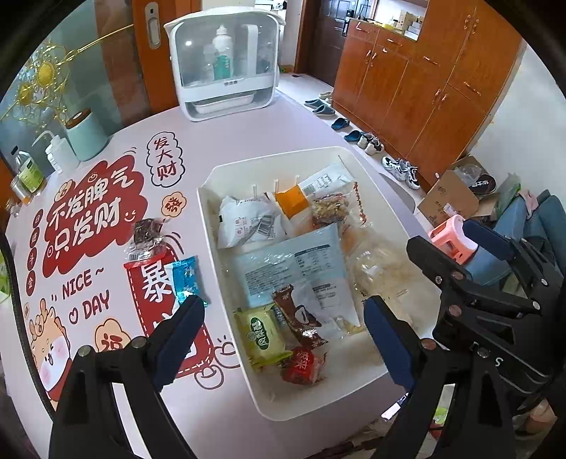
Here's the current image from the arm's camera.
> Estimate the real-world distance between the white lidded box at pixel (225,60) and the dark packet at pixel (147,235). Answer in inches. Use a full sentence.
The distance separating the white lidded box at pixel (225,60) and the dark packet at pixel (147,235) is roughly 17.1 inches.
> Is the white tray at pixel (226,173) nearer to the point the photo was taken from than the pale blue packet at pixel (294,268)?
nope
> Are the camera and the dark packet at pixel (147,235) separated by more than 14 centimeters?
yep
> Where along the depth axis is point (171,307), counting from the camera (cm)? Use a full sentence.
In camera coordinates, point (171,307) has a depth of 26.8 centimeters.
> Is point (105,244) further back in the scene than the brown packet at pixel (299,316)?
yep
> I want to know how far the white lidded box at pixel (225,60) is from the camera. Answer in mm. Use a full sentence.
The white lidded box at pixel (225,60) sits 375 millimeters from the camera.
